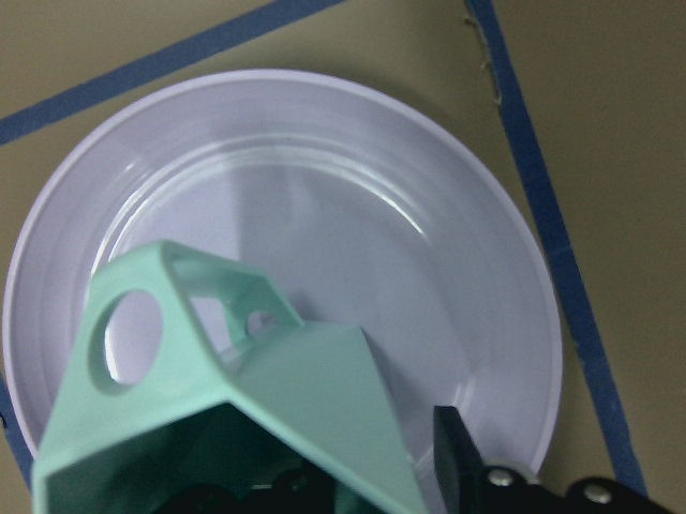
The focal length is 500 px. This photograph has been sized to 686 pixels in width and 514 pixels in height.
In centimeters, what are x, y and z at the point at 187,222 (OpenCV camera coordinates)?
(-6.2, -1.4, 19.4)

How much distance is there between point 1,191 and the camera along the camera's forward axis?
20.8cm

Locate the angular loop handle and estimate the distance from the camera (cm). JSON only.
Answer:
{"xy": [165, 306], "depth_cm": 10.4}

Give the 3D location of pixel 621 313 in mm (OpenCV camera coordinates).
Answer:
(104, 20, 187)

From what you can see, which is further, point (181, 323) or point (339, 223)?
point (339, 223)

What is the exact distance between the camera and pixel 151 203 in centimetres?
19.1

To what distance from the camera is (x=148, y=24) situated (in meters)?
0.19

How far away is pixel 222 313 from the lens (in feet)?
0.65

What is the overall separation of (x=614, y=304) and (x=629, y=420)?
0.05 meters

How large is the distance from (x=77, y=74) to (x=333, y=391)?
0.544 ft

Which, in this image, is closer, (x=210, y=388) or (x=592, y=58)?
(x=210, y=388)

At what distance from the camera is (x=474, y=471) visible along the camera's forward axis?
0.383ft

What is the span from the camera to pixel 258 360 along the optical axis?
120mm

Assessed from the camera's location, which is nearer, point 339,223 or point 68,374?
point 68,374

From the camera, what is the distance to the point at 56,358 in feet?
0.65

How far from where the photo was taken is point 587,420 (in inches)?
7.65

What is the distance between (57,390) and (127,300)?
0.05 m

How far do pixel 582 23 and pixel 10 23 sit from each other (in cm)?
21.9
